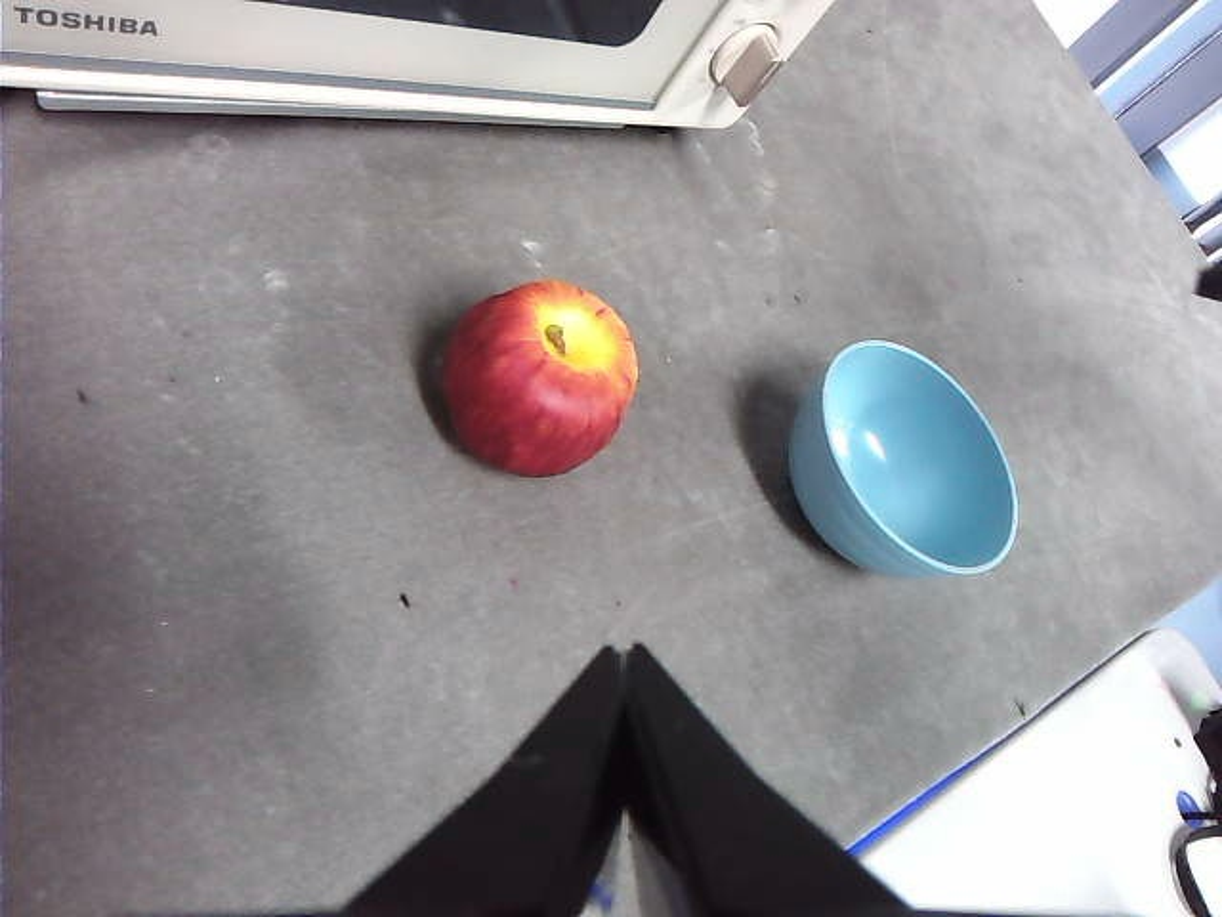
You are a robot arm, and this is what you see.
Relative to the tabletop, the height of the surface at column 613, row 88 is five centimetres.
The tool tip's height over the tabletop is nineteen centimetres.
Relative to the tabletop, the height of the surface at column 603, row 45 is seven centimetres.
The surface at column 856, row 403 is two centimetres above the tabletop.
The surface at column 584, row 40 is seven centimetres above the tabletop.
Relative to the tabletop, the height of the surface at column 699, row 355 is zero centimetres.
